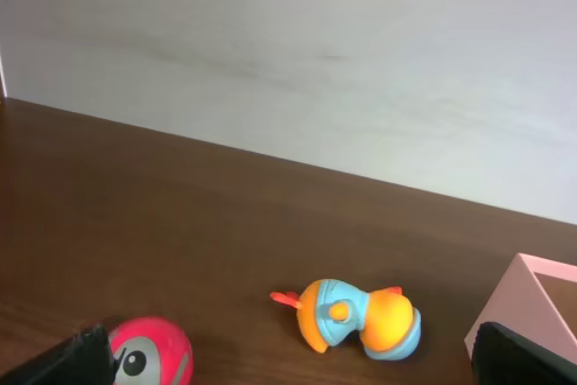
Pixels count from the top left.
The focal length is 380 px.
The answer for where the red ball at 150,364 is vertically in the image relative to the container at 529,306 is down.
If the duck toy at 354,320 were picked up and set down at the red ball at 150,364, it would have traveled across the image to the left.
To get the duck toy at 354,320 to the position of the container at 529,306, move it in camera terms 13 centimetres to the right, 1 centimetre up and 1 centimetre back.
